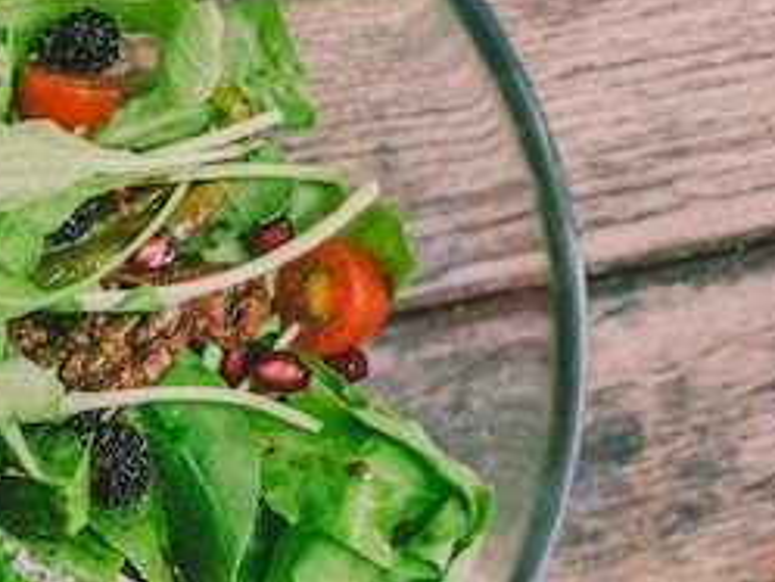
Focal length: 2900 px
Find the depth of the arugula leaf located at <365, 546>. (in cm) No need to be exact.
approx. 62cm

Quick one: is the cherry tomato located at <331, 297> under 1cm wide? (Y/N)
N

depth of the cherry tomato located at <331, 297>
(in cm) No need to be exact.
approx. 64cm

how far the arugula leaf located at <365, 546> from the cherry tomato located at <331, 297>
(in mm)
approx. 61mm

